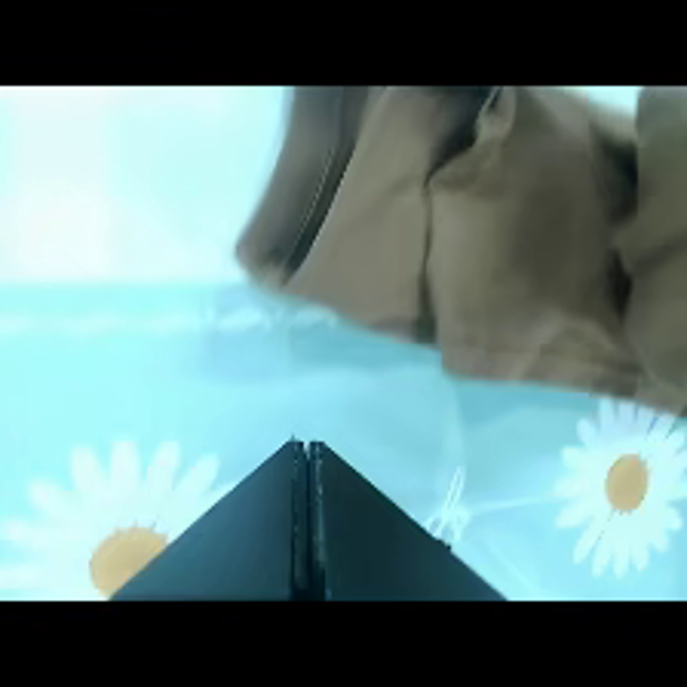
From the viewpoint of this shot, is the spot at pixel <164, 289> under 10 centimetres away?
no
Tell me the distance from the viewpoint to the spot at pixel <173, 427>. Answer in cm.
Around 33.5 centimetres.
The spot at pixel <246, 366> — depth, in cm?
Maybe 34.8 centimetres.
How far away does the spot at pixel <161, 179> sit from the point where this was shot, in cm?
Its depth is about 32.5 centimetres.
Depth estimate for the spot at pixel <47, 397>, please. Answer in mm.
It's about 311 millimetres away.
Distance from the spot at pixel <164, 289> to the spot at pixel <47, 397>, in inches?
Just about 2.7 inches.
